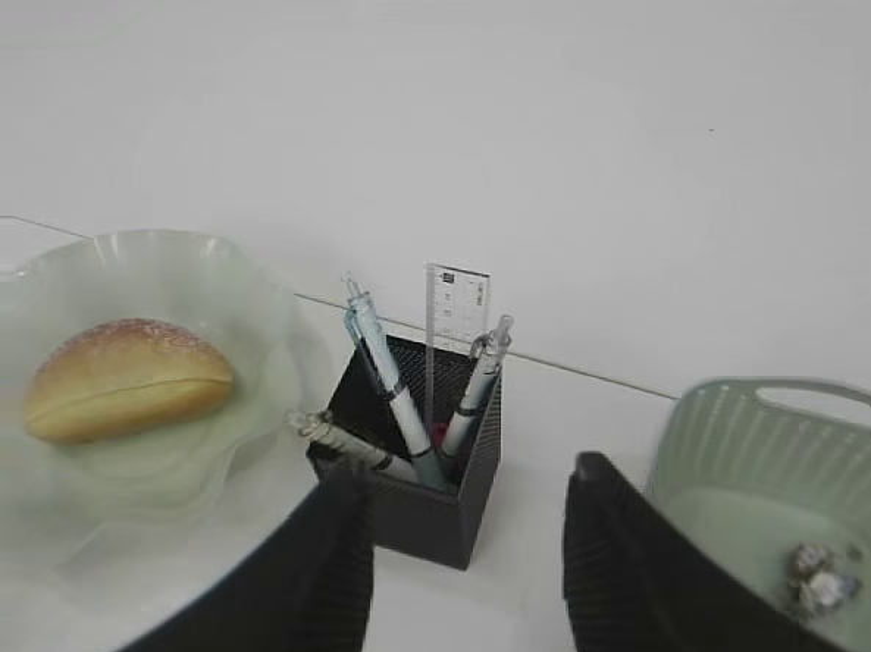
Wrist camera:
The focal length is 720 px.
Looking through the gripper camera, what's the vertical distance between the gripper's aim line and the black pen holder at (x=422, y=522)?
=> Down by 16.0 cm.
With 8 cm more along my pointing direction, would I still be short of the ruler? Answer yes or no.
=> Yes.
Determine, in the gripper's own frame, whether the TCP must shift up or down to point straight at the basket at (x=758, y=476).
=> Down.
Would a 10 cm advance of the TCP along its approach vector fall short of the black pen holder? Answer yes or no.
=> Yes.
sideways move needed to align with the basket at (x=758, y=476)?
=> Right by 16.7 cm.
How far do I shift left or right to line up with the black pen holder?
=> Left by 1.8 cm.
